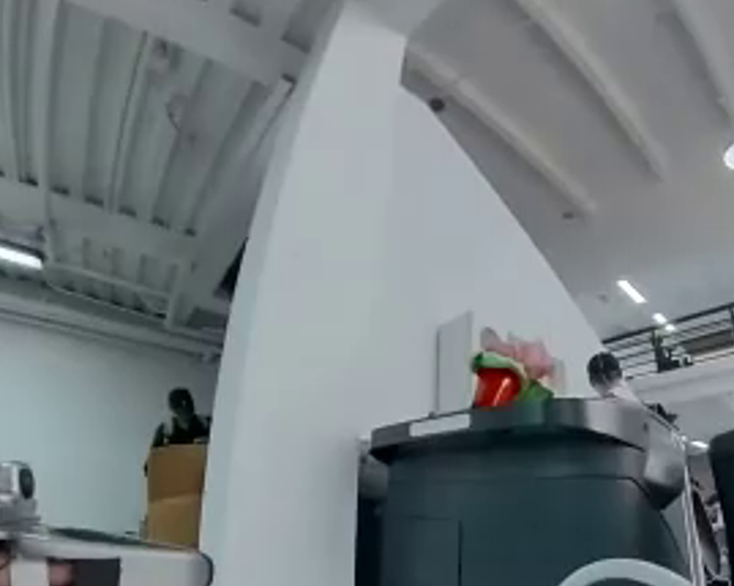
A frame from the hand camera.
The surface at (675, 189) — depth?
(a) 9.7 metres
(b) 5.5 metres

b

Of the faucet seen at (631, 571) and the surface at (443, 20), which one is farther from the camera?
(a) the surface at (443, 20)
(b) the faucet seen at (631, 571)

a

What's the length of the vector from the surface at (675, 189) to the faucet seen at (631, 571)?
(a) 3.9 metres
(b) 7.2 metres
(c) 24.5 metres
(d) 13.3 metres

b

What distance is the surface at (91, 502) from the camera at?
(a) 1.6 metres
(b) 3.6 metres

b

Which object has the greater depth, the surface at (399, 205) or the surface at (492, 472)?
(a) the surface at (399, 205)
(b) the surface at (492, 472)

a

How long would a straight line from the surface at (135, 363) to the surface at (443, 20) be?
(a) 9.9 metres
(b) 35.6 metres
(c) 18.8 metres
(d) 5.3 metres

d

